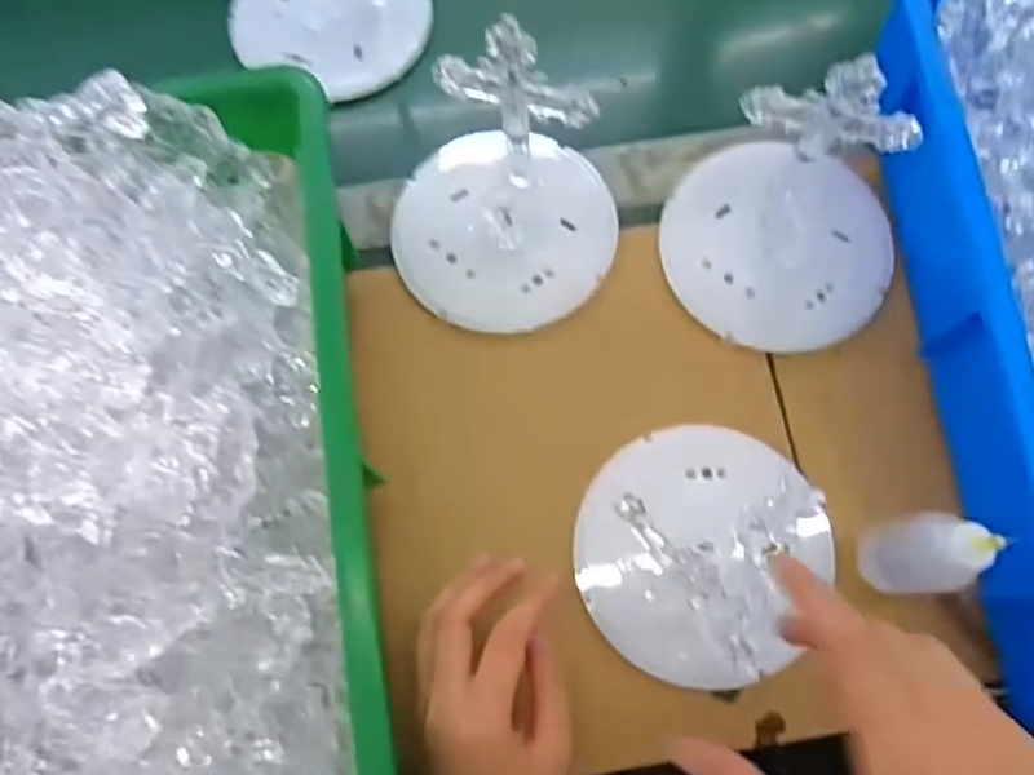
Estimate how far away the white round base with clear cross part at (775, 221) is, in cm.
40.9
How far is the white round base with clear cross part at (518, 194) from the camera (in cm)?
41.6
